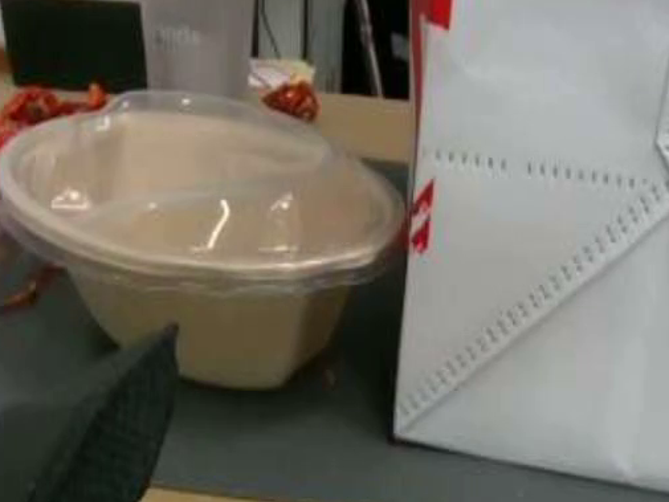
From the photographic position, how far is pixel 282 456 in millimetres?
279

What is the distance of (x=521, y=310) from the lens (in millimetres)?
251

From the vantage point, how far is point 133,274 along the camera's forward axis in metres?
0.258

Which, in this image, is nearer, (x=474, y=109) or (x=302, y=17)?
(x=474, y=109)

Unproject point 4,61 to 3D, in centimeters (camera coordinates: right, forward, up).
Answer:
(-41.2, 84.7, 17.7)

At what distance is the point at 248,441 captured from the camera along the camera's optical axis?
0.942 feet

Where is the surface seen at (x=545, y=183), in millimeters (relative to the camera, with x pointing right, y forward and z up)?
(80, 240, 20)

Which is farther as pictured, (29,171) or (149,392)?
(29,171)

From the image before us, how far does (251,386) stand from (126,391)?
0.690ft

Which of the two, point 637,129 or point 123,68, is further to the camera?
point 123,68

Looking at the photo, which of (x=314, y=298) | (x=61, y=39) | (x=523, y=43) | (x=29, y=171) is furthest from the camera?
(x=61, y=39)

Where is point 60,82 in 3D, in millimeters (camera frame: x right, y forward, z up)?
(-315, 775, 145)

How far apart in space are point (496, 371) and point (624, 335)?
5.2cm

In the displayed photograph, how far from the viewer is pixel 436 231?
9.85 inches

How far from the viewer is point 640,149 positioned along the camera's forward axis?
23.2cm

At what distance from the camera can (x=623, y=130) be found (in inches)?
9.13

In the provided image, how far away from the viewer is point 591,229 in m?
0.241

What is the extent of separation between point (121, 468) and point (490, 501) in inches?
7.55

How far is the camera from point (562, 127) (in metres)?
0.235

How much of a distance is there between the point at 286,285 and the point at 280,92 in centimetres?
46.7

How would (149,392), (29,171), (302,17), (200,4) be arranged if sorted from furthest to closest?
(302,17) > (200,4) > (29,171) > (149,392)

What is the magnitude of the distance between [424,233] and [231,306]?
8.6 cm

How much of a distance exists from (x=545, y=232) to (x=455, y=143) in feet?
0.144
